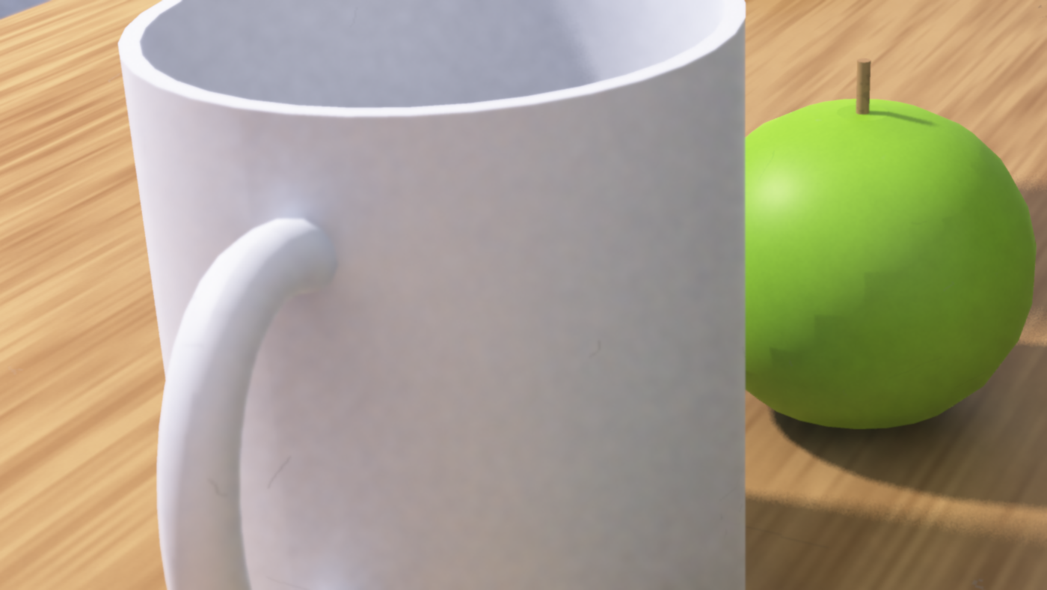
Q1. How far from the camera would you say the spot at [202, 421] is, in inches? Just the number.
A1. 8.7

Q2. camera to the spot at [69, 244] distance pls
[inches] Just the number.
A2. 18.7

Q3. Compare the spot at [550, 84] with the spot at [470, 531]: which one is closer to the camera?
A3. spot at [470, 531]

